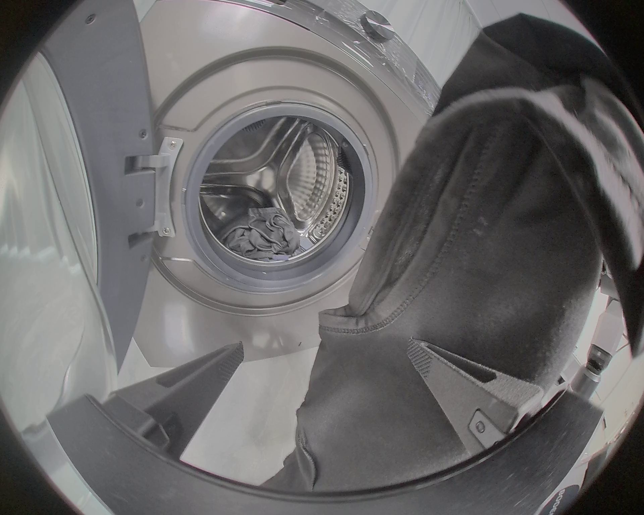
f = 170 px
Q: Would you say the spot at x=316, y=253 is behind the spot at x=198, y=210, depth-wise, from the camera's view? Return a boolean.
A: True
Q: Need the farther of the spot at x=196, y=193 and the spot at x=226, y=156 from the camera.
A: It's the spot at x=226, y=156.
Q: I'd like the distance from the camera to the drum at x=263, y=234. I need it in millimeters.
A: Roughly 385 millimeters from the viewpoint.
Q: Report the depth value at the spot at x=339, y=142. I need it in millimeters.
A: The depth is 266 millimeters.
Q: Depth reading at the spot at x=283, y=292, in millimeters?
A: Around 358 millimeters.
Q: Does the spot at x=244, y=307 sit beyond the 610 millimeters mark from the camera? Return a boolean.
A: False
Q: What is the Euclidean distance between the spot at x=198, y=210 and the drum at x=263, y=234, in millimeters?
A: That's roughly 187 millimeters.
Q: Tell me how far it is between the spot at x=196, y=193 and the spot at x=226, y=156. I need it in millimeters.
A: Around 295 millimeters.
